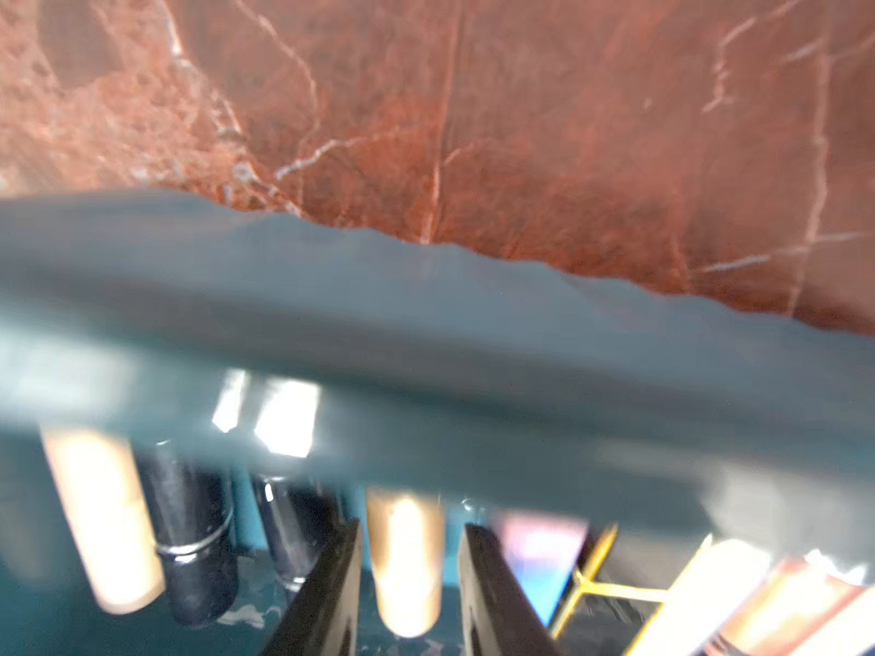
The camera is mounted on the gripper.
### Can you confirm the jaws are lined up with the beige tube seen at [89, 458] to within 3.3cm? Answer yes or no.
No

